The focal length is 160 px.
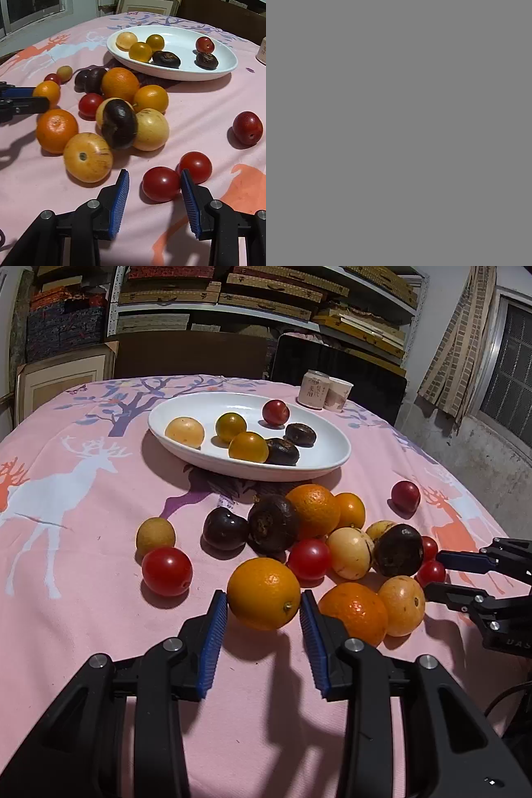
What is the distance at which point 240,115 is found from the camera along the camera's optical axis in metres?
0.154

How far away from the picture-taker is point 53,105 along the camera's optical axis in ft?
0.579

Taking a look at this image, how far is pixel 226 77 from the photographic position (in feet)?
0.837

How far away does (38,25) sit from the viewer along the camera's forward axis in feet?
3.068

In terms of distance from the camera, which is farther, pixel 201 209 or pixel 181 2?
pixel 181 2

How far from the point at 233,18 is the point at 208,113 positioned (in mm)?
1294

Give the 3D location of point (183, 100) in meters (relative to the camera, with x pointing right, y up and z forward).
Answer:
(0.067, 0.044, 0.208)

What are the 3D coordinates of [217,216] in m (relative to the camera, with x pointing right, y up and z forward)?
(0.039, -0.040, 0.062)

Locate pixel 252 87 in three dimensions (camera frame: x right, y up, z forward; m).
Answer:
(0.227, 0.090, 0.241)

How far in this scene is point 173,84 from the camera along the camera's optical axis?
232mm

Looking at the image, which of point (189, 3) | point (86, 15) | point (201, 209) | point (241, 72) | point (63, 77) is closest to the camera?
point (201, 209)

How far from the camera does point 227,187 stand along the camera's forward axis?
0.407 feet

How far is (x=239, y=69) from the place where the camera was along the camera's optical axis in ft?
0.934

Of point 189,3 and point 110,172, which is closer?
point 110,172

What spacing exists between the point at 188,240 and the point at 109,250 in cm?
6.3

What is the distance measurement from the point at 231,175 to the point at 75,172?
13.9 cm

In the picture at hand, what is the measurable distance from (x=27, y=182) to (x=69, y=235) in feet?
0.340

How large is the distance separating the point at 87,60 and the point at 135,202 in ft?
0.887

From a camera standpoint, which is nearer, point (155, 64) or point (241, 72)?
point (155, 64)

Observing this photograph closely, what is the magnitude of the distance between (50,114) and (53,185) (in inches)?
2.67

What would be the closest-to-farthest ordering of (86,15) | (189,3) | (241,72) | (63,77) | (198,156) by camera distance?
(198,156) → (63,77) → (241,72) → (189,3) → (86,15)

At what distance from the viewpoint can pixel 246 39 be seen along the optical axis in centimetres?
45.7

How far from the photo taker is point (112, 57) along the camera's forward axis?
292 mm
